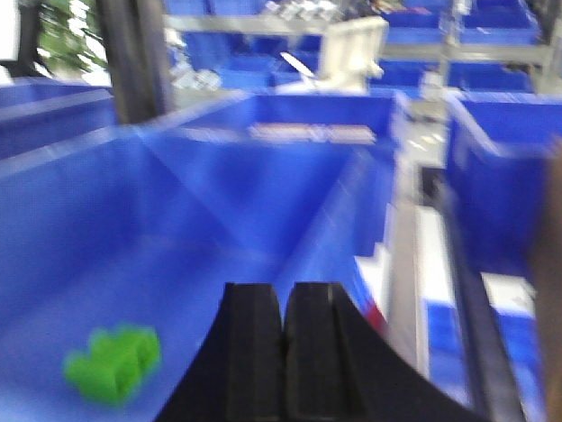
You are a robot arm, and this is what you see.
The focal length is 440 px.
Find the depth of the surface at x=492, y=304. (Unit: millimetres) 515 millimetres from the camera.
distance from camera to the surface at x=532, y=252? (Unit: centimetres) About 51.5 centimetres.
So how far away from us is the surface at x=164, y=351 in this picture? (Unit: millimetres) About 413 millimetres from the camera.
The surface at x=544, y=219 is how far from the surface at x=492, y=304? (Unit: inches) Straight line: 4.4 inches.
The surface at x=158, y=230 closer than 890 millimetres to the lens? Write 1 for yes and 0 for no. 1
